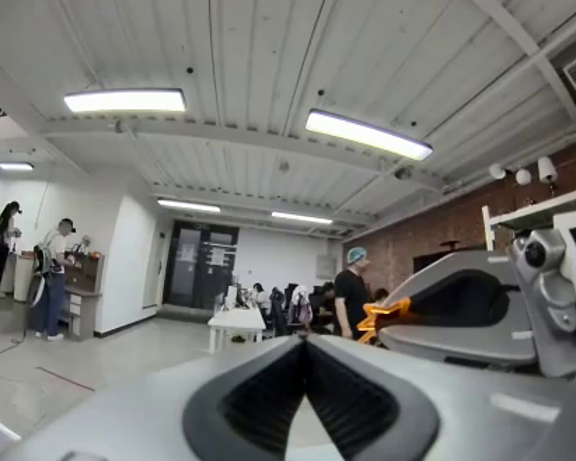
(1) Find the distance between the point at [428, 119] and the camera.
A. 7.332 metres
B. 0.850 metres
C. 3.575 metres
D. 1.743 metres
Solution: D
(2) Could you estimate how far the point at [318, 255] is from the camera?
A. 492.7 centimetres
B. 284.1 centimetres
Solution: A
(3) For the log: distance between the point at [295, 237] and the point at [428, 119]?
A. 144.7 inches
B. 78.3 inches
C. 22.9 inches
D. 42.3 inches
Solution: A
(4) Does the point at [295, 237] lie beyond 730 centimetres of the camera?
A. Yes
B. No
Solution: B
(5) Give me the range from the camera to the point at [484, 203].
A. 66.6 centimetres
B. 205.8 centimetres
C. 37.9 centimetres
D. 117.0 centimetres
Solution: B
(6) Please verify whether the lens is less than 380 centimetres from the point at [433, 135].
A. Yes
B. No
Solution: A
